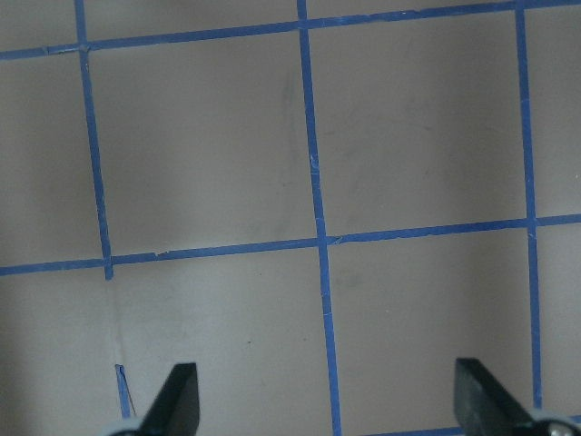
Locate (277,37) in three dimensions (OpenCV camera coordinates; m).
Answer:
(-0.016, -0.198, 0.463)

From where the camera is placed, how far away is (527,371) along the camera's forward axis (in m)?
0.494

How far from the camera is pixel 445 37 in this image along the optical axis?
0.462m

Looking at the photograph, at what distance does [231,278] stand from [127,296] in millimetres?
122

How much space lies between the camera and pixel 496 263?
1.586 ft

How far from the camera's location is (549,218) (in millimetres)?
479

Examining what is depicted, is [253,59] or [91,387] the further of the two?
[91,387]

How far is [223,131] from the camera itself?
471mm

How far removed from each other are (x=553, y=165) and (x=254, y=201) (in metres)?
0.339

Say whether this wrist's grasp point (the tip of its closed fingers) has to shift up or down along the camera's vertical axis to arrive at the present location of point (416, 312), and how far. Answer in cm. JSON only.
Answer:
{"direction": "down", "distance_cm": 5.2}

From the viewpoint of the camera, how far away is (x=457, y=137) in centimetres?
47.2

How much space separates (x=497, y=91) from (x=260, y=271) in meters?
0.332

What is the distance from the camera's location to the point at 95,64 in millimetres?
465

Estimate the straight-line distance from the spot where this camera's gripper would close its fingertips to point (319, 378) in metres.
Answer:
0.360

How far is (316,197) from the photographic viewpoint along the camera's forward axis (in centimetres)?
47.8

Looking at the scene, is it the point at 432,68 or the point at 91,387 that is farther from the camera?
the point at 91,387

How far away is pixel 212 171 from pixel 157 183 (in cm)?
6.4

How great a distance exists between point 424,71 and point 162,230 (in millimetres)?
343

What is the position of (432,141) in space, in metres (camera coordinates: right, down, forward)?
(0.157, -0.086, 0.472)

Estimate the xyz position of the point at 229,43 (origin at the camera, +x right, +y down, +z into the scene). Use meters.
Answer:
(-0.069, -0.192, 0.463)

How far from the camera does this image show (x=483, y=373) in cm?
13.0

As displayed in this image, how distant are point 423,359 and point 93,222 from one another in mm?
412

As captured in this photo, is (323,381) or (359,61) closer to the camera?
(359,61)

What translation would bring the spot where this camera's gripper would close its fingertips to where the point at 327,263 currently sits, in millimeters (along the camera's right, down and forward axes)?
(28, -5, 324)

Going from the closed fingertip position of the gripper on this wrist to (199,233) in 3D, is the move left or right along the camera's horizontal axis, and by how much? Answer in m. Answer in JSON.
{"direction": "left", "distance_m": 0.118}
